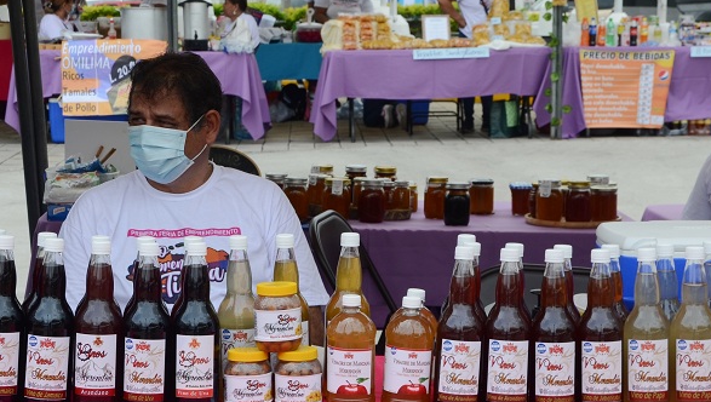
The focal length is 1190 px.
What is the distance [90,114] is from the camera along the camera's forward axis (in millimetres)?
6316

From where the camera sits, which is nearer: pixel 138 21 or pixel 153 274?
pixel 153 274

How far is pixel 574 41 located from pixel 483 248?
7.23 m

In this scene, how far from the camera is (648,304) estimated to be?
217cm

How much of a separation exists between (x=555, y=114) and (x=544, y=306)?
9993mm

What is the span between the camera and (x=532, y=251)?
4.87 m

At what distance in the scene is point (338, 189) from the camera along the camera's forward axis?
5123 mm

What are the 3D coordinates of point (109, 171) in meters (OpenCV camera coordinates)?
(-1.02, -0.12, 4.96)

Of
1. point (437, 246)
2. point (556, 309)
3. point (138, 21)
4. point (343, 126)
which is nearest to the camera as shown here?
point (556, 309)

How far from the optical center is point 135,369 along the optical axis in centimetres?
219

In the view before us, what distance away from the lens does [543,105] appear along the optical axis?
12.1m

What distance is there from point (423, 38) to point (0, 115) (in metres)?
5.47

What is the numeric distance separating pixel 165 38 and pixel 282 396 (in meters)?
6.52

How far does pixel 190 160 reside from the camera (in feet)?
10.1

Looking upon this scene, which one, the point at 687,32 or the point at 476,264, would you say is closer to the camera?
the point at 476,264

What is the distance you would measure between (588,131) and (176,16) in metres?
5.84

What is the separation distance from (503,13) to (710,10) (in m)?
15.1

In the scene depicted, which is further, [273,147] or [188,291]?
[273,147]

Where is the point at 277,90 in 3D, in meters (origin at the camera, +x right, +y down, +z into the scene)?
(-0.91, -1.30, 14.02)

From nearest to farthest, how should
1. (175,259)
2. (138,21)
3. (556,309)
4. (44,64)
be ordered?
1. (556,309)
2. (175,259)
3. (138,21)
4. (44,64)

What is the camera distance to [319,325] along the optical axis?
10.1 feet

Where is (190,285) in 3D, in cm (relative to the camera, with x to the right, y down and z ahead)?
(-30, 15, 217)

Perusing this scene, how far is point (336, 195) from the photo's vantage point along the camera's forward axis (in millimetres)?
5118
